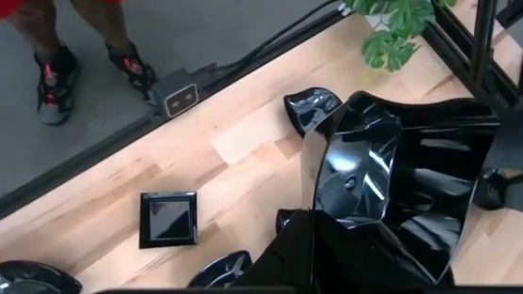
the square black plate located at <169, 209> - width: 0.06 meters.
